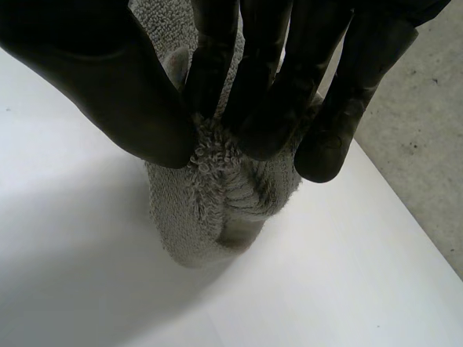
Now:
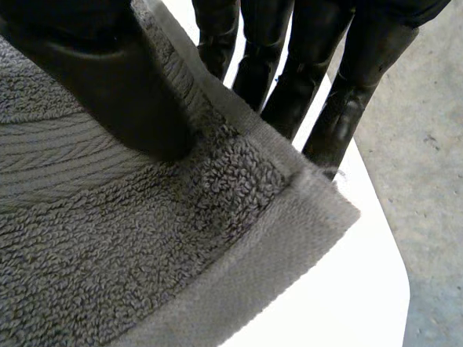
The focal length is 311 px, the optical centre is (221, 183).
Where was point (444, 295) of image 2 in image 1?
out of view
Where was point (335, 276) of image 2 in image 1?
out of view
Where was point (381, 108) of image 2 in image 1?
[452, 209]
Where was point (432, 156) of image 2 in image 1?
out of view
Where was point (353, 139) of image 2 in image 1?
[430, 241]
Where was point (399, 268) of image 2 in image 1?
out of view
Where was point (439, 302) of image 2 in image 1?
out of view
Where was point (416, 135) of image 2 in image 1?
out of view
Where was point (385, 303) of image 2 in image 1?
out of view
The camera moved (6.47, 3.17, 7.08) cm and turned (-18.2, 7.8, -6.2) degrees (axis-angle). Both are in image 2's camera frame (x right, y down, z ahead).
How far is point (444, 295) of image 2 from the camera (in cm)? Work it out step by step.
In image 1: out of view, so can't triangulate
Depth by eye: about 53.4 cm
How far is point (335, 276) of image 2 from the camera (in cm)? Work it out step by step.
In image 1: out of view, so can't triangulate
Depth by eye: about 31.7 cm
